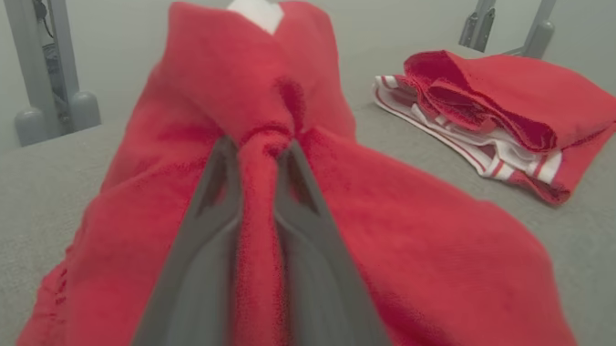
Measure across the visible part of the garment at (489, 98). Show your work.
Real size: about 15.9 cm
Edges: (419, 54), (590, 163)
Size in the image = sqrt((590 - 419)^2 + (163 - 54)^2) = 203 px
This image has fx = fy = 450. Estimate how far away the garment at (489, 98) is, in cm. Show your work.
Depth = focal length * real size / size in the image = 450 * 15.9 / 203 = 35.2 cm
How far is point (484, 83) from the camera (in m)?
0.365
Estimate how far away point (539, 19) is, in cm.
101.2
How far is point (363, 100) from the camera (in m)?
0.421
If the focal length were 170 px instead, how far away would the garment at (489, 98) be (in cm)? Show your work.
Depth = focal length * real size / size in the image = 170 * 15.9 / 203 = 13.3 cm
